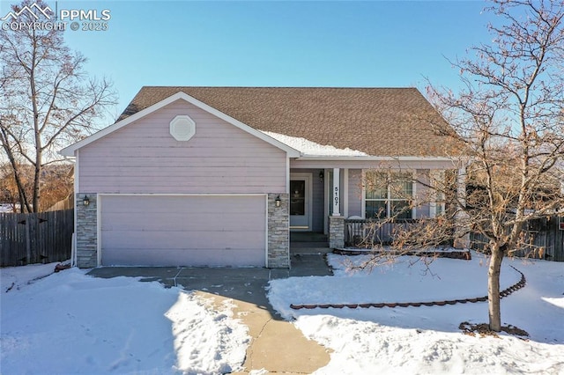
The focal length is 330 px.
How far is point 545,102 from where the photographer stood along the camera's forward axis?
4.96 m

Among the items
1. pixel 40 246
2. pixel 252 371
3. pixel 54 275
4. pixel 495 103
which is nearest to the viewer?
pixel 252 371

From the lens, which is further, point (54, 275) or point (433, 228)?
point (54, 275)

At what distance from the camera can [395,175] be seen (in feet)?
22.2

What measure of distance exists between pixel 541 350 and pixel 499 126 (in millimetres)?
3276

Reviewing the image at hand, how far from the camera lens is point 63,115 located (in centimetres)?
1360

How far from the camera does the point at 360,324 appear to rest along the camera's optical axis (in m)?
5.24

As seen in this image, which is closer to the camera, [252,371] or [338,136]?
[252,371]

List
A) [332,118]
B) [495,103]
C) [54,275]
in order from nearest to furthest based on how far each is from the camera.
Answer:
[495,103] < [54,275] < [332,118]

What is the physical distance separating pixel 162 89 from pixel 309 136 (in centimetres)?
747

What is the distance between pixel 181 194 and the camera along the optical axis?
28.9 ft

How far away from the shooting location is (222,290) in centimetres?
708

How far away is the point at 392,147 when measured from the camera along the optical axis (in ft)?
33.5

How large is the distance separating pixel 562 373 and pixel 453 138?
10.7ft

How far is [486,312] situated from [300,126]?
7940mm

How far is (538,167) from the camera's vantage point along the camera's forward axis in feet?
15.1

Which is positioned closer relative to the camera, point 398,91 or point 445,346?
point 445,346

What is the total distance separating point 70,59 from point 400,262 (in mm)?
14400

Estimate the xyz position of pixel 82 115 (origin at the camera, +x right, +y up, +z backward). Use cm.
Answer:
(-847, 305, -1397)

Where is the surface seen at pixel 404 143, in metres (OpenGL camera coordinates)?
(3.88, 1.41, -10.45)

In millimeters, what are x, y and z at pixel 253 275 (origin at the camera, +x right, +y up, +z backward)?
(-706, -2184, -8117)

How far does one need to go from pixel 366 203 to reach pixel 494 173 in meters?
5.45

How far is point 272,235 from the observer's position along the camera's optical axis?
29.1 feet
